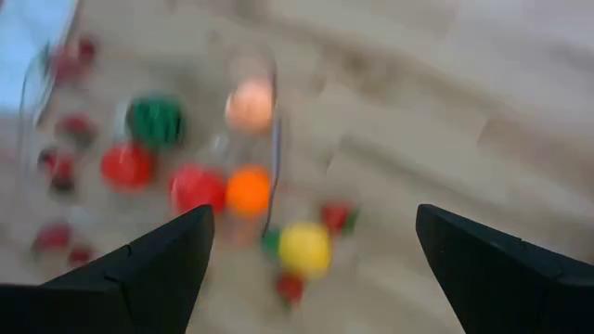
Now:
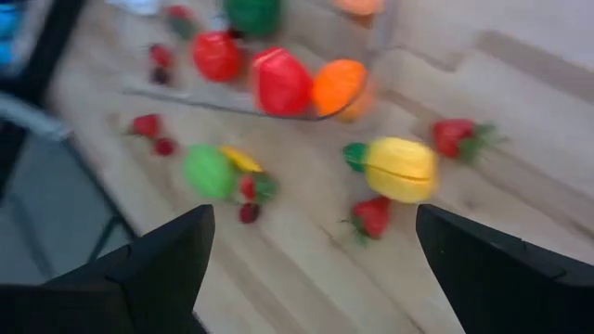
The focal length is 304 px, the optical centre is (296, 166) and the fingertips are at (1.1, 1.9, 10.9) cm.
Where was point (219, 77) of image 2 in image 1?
[130, 187]
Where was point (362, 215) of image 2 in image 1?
[285, 285]
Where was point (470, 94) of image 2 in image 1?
[342, 180]
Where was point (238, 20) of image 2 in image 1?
[143, 133]
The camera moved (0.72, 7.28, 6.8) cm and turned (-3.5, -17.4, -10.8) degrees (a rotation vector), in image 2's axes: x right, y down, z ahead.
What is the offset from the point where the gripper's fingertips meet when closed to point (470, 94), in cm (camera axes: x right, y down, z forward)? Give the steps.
Same point in image 1: (342, 180)
Lens distortion: small
Corrected for the turn = (342, 180) rotated by (3.5, 17.4, 10.8) degrees = (441, 180)
Shift in y = 180 - 94 = 86 px
Pixels from centre = 180 - 166 = 14 px
Depth = (focal length × move down - pixels from centre × move ahead) / shift = (304 × 7.28 - 14 × 6.8) / 86 = (2213.12 - 95.2) / 86 = 2117.92 / 86 = 24.6 cm
Right of the camera ≈ 14.3 cm
Down from the camera ≈ -5.9 cm
From the fingertips = (right, down, depth) - fingertips = (14.3, -5.9, 24.6) - (1.1, 1.9, 10.9) = (13.2, -7.8, 13.7) cm
Between the fingers? no
